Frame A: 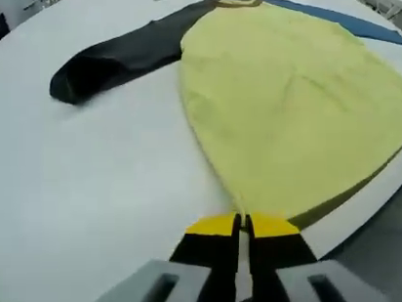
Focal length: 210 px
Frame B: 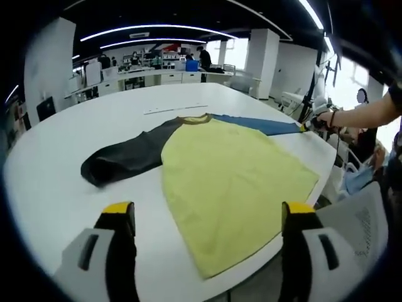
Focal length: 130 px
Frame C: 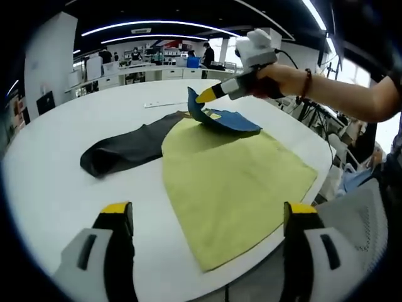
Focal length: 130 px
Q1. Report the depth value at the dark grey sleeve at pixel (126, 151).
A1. 25.8 cm

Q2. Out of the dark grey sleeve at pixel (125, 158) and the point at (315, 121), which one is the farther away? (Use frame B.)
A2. the point at (315, 121)

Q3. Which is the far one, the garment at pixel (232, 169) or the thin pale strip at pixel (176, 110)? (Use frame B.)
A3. the thin pale strip

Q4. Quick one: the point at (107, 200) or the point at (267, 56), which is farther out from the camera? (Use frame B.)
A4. the point at (267, 56)

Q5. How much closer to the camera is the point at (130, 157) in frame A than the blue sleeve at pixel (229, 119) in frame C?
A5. 25.3 cm

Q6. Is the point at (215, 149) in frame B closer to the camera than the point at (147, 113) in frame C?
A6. yes

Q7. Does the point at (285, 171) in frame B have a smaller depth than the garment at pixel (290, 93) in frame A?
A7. no

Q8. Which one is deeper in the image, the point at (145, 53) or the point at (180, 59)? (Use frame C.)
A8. the point at (145, 53)

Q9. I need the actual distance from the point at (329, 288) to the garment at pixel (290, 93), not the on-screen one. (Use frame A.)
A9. 20.6 cm

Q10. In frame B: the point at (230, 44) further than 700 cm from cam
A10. no

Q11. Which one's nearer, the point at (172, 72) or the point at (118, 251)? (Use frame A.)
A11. the point at (118, 251)

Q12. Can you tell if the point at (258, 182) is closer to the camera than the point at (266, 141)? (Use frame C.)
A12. yes

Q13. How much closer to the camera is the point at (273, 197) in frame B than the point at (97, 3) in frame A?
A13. 25.1 cm

